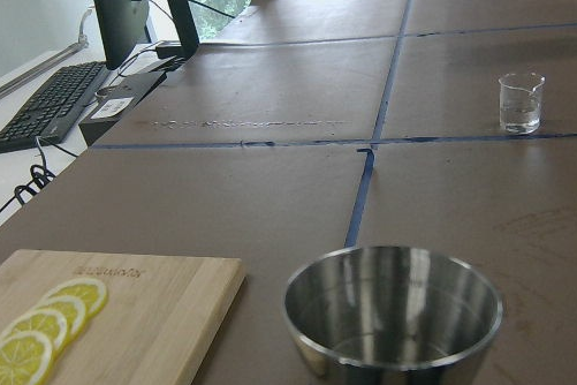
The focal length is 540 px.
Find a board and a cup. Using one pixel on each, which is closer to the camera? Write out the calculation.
Board: at (149, 334), depth ≈ 40.2 cm
Cup: at (521, 100), depth ≈ 61.4 cm
Comparison: 40.2 < 61.4
Closer: board
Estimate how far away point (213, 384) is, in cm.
37.9
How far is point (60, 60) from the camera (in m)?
1.452
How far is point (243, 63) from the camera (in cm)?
95.7
